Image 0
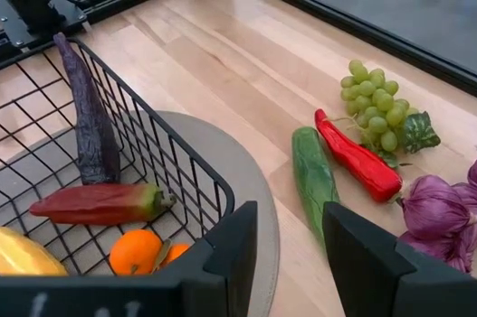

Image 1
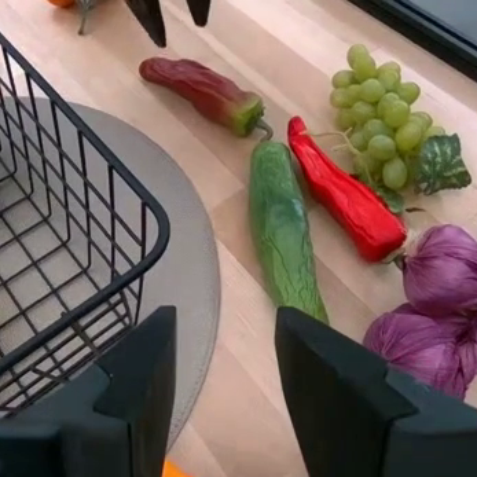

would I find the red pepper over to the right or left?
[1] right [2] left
1
